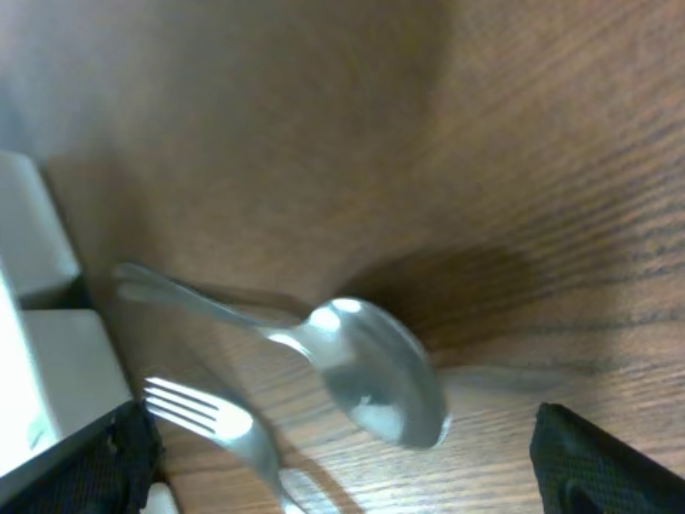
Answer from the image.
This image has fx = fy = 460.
Q: What depth would a depth sensor at the camera report for the spoon seen at 363,350?
a: 13.5 centimetres b: 6.7 centimetres
A: a
Q: What depth would a depth sensor at the camera report for the metal fork?
a: 20.8 centimetres b: 45.2 centimetres
A: a
Q: Compute the lateral displacement of the spoon seen at 363,350 from the center of the fingertips. I need it in cm.
A: Right by 0.6 centimetres.
Q: how far left or right do the fingers have to go to be in line with the metal fork
a: right by 6.6 centimetres b: left by 6.6 centimetres
A: b
